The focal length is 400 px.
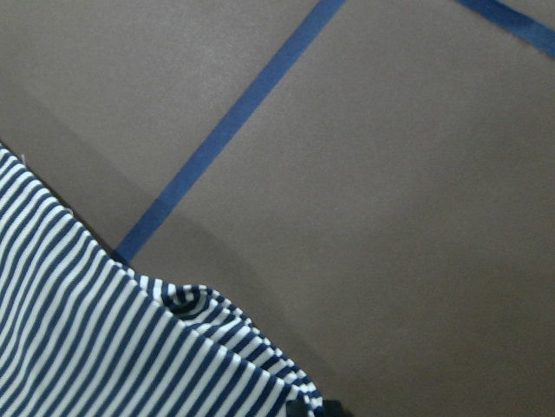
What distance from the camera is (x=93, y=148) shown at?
20.0 centimetres

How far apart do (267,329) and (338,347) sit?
3.0 centimetres

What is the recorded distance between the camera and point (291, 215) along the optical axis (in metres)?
0.175

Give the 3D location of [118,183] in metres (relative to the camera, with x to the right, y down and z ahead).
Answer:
(-0.078, -0.011, 0.194)

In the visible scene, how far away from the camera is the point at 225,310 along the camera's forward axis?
0.550ft

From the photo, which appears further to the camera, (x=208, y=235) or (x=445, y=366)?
(x=208, y=235)

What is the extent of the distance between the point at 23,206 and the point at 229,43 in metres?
0.124

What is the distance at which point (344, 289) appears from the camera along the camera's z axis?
0.165 metres

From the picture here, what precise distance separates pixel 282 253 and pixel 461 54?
4.52 inches

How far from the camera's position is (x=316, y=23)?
7.35 inches

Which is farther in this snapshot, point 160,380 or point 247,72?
point 247,72

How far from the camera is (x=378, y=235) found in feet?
0.545

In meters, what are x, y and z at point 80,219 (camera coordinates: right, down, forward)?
(-0.097, 0.006, 0.195)

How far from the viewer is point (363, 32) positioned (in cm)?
18.2

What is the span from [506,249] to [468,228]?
0.016m

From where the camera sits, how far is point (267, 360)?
158 millimetres

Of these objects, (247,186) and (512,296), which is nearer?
(512,296)

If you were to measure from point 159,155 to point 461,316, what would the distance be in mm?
149

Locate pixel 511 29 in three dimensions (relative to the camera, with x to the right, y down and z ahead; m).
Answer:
(0.098, -0.075, 0.168)

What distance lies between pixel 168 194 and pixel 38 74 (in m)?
0.105

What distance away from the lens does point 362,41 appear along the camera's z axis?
0.181 meters
